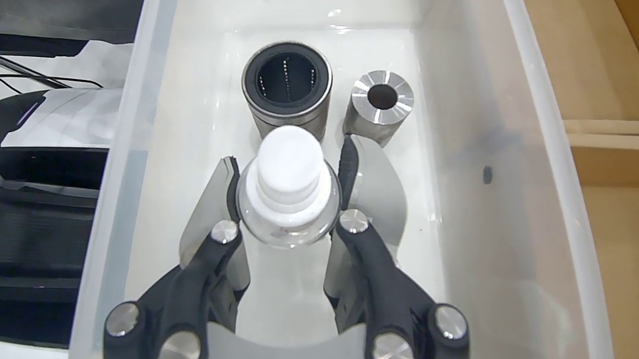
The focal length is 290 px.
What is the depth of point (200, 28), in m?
0.236
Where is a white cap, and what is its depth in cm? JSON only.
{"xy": [289, 184], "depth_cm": 8.4}
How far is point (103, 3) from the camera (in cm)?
40.3
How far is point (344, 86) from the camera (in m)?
0.236
